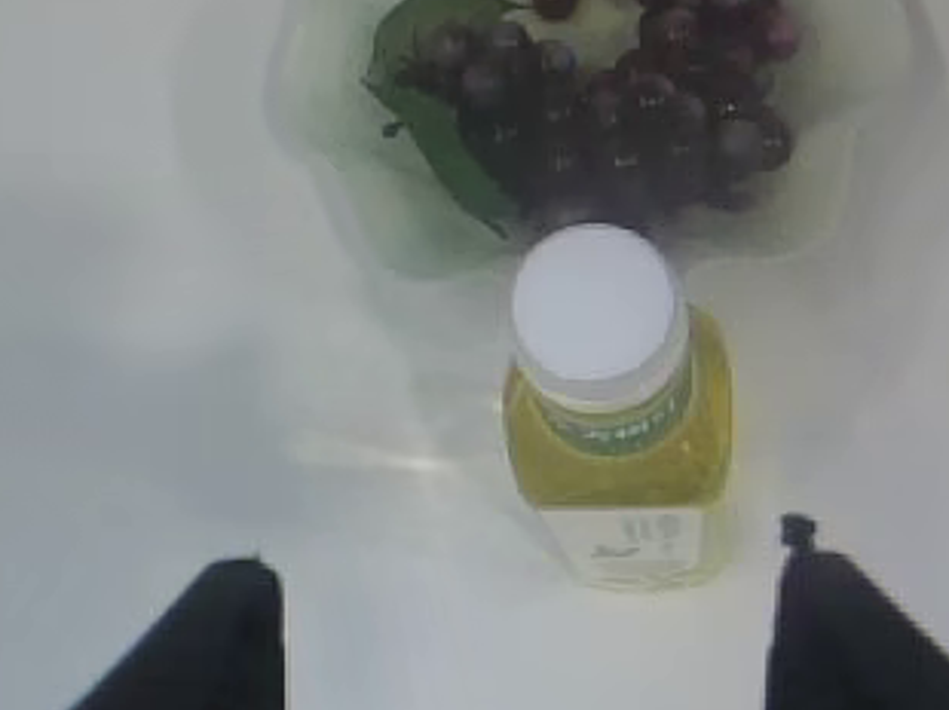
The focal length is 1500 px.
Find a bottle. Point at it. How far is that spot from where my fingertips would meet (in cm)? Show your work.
Where the fingertips would meet: pixel (524, 667), depth ≈ 12.0 cm
Bottle: pixel (619, 381), depth ≈ 33.2 cm
Ahead = object depth − fingertip depth = 33.2 − 12.0 = 21.2 cm
Right of the fingertips ≈ 2.5 cm
Down from the fingertips ≈ -0.7 cm
Straight-line distance = √(ahead² + right² + down²) = √(21.2² + 2.5² + (-0.7)²) = 21.4 cm
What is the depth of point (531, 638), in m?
0.511
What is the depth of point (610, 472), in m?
0.384
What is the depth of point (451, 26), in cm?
53.4
